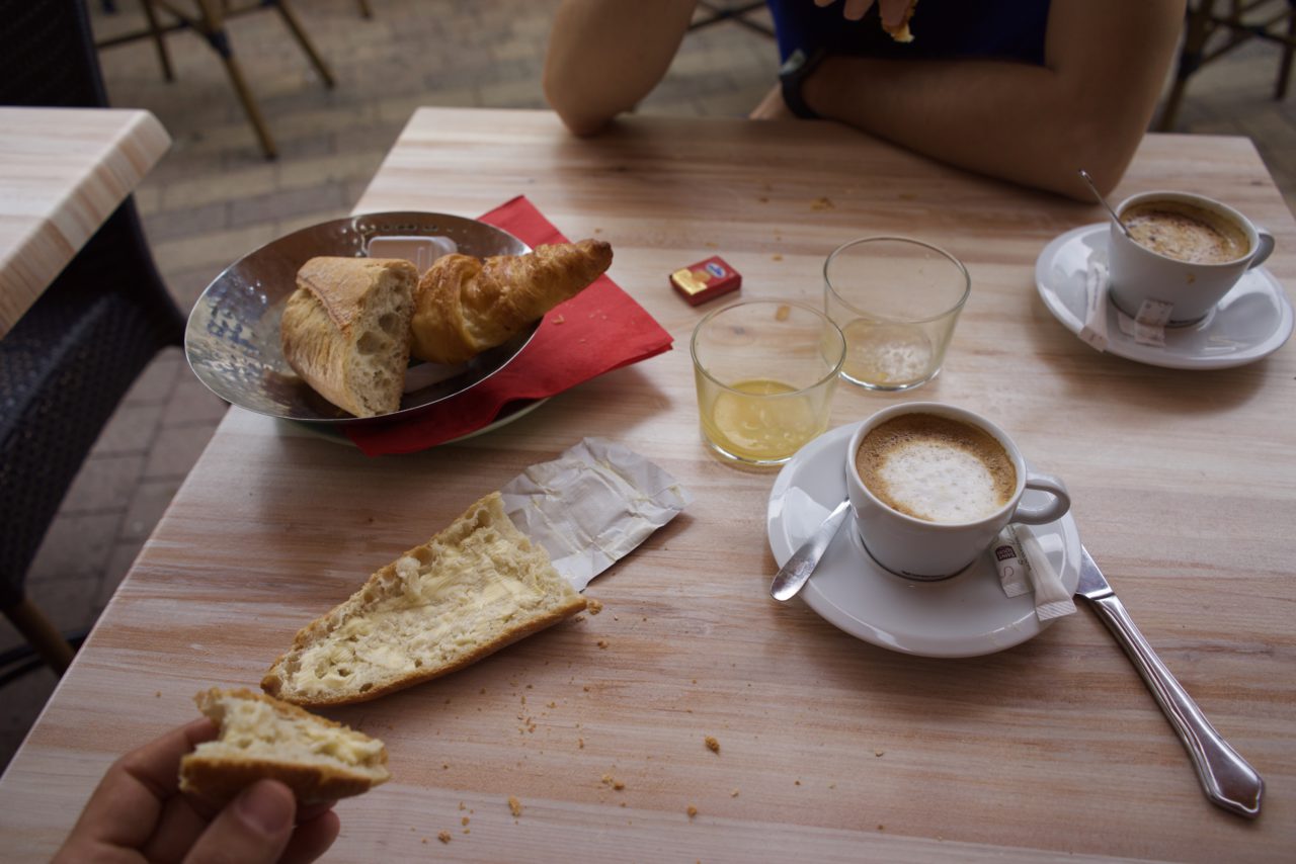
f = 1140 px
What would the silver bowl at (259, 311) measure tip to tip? Looks like 207 millimeters.
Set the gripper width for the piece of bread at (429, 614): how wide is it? About 58 millimeters, judging by the image.
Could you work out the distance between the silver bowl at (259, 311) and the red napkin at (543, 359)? Best guess: 171 millimeters.
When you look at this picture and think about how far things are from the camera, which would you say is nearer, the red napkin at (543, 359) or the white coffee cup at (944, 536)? It's the white coffee cup.
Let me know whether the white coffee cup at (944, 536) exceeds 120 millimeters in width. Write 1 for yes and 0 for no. 0
